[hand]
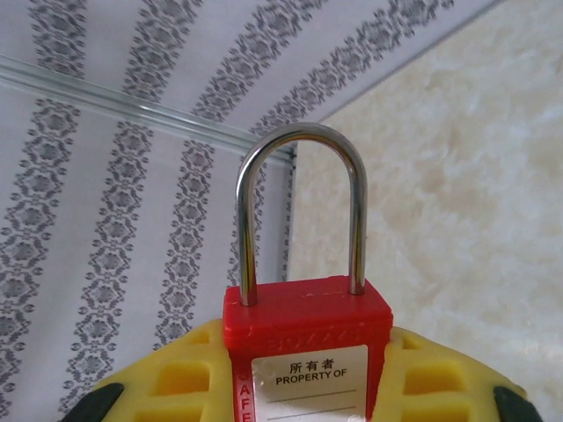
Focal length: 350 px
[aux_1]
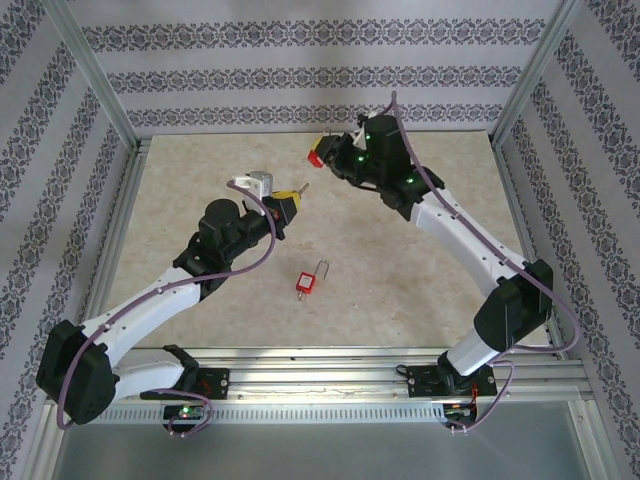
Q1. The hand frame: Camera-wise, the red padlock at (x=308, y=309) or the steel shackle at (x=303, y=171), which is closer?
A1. The red padlock.

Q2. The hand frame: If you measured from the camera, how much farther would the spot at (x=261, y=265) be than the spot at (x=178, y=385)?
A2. Around 72.2 centimeters.

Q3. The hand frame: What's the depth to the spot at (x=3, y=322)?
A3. Around 54.3 centimeters.

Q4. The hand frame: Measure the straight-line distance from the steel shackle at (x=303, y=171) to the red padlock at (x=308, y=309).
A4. Around 68.2 centimeters.

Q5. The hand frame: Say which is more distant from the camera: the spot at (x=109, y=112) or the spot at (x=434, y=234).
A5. The spot at (x=109, y=112).

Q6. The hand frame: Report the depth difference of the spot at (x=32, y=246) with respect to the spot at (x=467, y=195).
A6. Around 17.4 centimeters.

